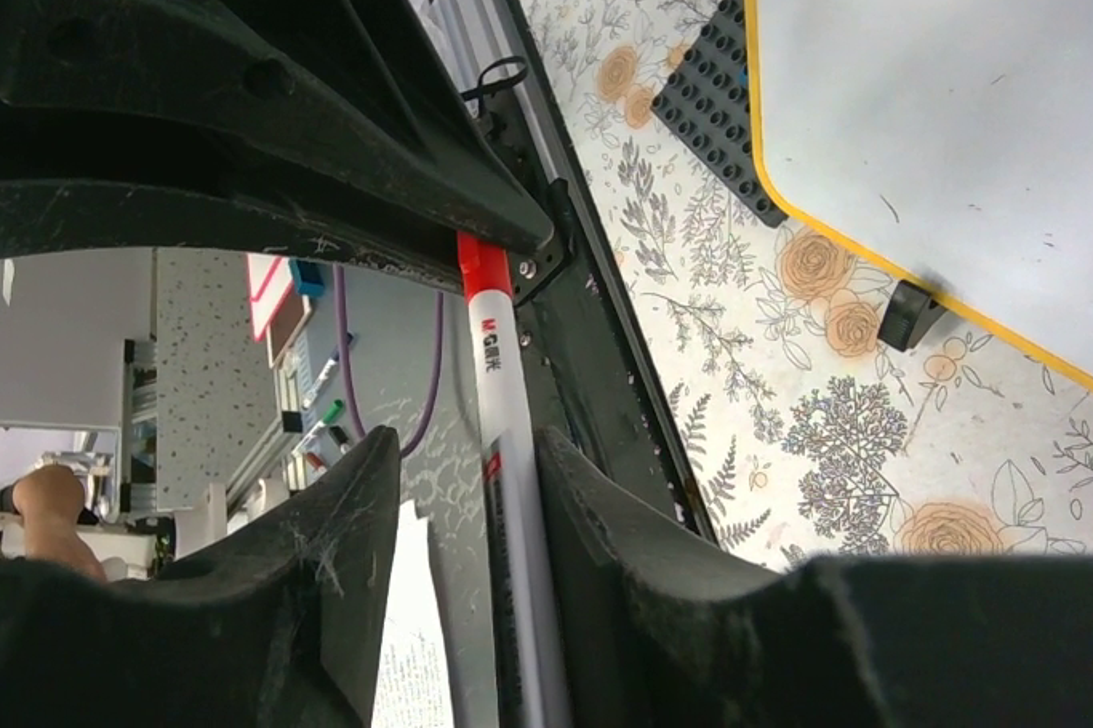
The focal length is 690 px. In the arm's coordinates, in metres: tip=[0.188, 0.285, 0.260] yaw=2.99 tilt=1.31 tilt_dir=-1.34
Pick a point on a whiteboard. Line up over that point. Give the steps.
Whiteboard: pixel (943, 72)
Where the gripper would land: (959, 473)
Gap right in the image ≈ 0.052 m (measured in the arm's xy plane; from this camera angle, the point appears left of the landing spot)
Gap up in the image ≈ 0.123 m
Image right, in the arm's axes = (cos(yaw), sin(yaw)) = (cos(2.99), sin(2.99)) = (-0.989, 0.151)
Image up, in the arm's axes = (-sin(yaw), cos(yaw)) = (-0.151, -0.989)
Move = gap right * image right + gap up * image up = 0.052 * (-0.989, 0.151) + 0.123 * (-0.151, -0.989) = (-0.070, -0.114) m
New position = tip + move = (0.188, 0.285) + (-0.070, -0.114) = (0.118, 0.171) m
Length of the move = sqrt((-0.070)^2 + (-0.114)^2) = 0.134 m
Lined up already (within 0.02 m)? 0.134 >= 0.02, so no
